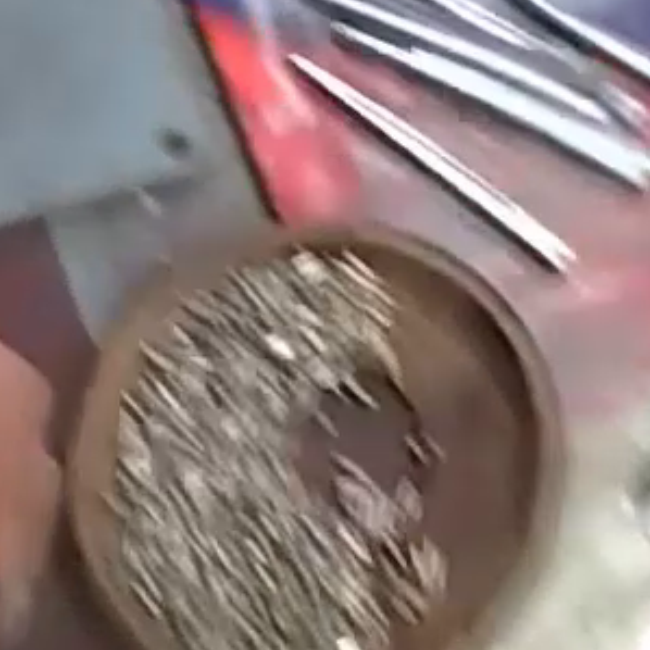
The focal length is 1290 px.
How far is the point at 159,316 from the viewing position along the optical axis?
317 millimetres

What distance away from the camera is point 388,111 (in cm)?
34.8

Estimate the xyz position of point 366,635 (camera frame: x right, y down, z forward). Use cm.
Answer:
(0.9, 7.0, 29.7)

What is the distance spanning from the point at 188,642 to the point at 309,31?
0.543 ft

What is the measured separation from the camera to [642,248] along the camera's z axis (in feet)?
1.113

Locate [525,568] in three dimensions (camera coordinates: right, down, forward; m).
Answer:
(0.045, 0.055, 0.296)

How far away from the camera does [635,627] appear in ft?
1.016

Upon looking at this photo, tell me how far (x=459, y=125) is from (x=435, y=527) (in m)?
0.111

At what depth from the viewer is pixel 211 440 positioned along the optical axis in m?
0.312

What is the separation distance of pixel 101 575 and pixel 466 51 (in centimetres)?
17.0

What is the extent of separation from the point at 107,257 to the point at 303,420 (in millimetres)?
66

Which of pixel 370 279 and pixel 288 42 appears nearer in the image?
pixel 370 279

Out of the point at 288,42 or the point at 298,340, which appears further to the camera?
the point at 288,42

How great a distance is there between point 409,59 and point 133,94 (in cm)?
7.6

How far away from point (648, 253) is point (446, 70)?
0.074m

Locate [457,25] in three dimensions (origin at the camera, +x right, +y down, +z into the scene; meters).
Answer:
(0.037, -0.084, 0.357)

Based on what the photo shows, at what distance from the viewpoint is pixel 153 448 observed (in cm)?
31.0

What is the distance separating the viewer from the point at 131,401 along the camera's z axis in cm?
31.2

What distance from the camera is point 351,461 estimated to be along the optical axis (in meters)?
0.315

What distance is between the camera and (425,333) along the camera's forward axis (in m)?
0.318
